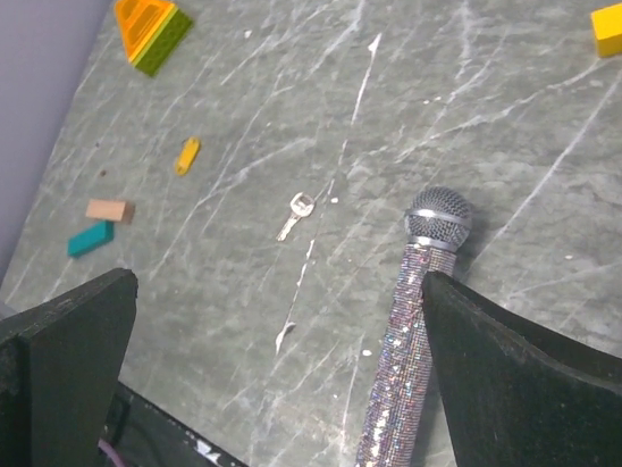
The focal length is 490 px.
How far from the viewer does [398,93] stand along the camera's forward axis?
46.3cm

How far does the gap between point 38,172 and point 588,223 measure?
30.22 inches

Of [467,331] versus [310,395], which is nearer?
[467,331]

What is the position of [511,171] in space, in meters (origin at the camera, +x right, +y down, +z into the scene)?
(0.159, -0.050, 0.395)

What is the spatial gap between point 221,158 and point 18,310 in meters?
0.392

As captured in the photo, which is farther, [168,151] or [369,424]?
[168,151]

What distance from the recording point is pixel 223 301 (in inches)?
19.97

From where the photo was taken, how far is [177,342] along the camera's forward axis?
1.723 feet

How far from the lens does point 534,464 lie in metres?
0.082

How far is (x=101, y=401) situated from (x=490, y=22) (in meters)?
0.440

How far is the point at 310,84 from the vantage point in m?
0.519

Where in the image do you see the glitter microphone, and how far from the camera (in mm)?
(401, 347), 365 mm

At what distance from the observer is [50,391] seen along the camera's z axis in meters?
0.099

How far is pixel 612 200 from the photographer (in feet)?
1.165

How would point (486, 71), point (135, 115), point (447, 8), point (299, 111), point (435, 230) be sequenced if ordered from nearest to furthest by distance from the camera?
point (435, 230)
point (486, 71)
point (447, 8)
point (299, 111)
point (135, 115)

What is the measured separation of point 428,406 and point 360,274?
12.0cm

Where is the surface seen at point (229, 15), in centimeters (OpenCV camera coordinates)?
(-10.3, -27.6, 61.1)

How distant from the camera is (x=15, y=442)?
8.7cm
